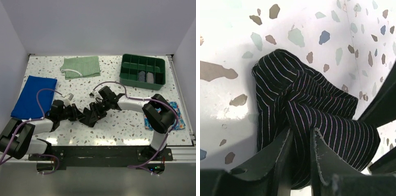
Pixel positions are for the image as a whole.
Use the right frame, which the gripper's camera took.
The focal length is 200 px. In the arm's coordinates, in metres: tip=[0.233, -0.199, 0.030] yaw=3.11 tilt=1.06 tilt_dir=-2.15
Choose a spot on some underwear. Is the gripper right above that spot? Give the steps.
Underwear: at (299, 99)
Going straight down, the gripper lands at: (280, 127)
Offset right in the image ≈ 0.003 m
Offset up in the image ≈ 0.023 m
Image right, in the arm's axes = (cos(yaw), sin(yaw)) = (cos(3.11), sin(3.11)) = (-1.000, 0.032)
Image up, in the arm's axes = (-sin(yaw), cos(yaw)) = (-0.032, -1.000)
Move = offset right × image right + offset up × image up = 0.003 × (-1.000, 0.032) + 0.023 × (-0.032, -1.000) = (-0.004, -0.023) m
Goal = tip + move = (0.233, -0.199) + (-0.004, -0.023) = (0.229, -0.222) m
Distance to move = √((-0.004)² + (-0.023)²) = 0.023 m
Lined up (within 0.02 m)? 0.023 ≥ 0.02, so no
